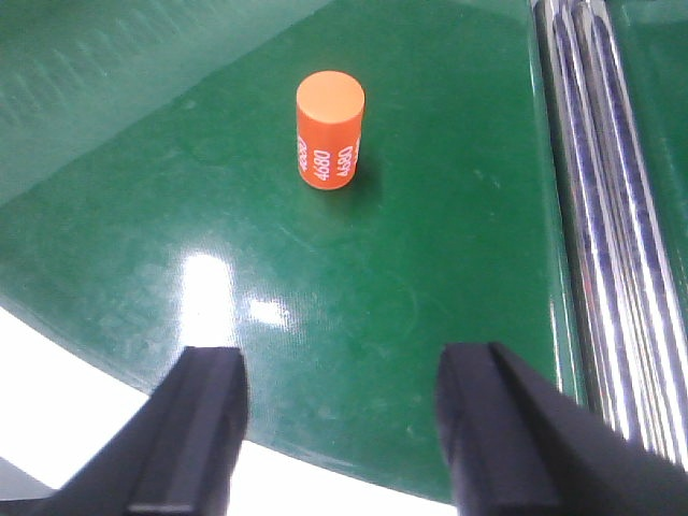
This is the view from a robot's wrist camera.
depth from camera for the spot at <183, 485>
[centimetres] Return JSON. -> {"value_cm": 7.1}
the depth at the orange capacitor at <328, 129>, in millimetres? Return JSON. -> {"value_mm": 343}
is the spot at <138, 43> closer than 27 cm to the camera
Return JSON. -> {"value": false}
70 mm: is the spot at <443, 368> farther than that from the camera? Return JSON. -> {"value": true}
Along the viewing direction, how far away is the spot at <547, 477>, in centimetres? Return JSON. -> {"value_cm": 7.2}
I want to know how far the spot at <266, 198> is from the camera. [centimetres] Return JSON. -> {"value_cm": 39.9}
